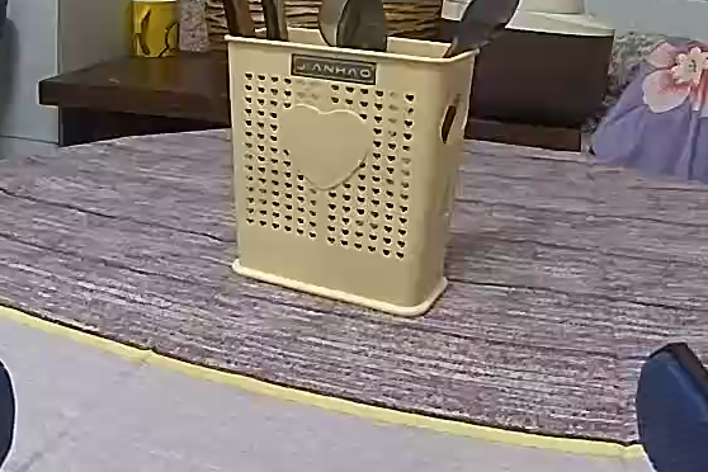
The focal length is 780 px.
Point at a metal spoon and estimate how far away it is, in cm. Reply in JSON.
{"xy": [487, 13], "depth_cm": 43.8}
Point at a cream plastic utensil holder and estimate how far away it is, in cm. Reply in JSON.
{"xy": [347, 145], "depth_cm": 44.6}
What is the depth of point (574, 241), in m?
0.57
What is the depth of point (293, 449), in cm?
32.2
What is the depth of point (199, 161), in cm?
73.7
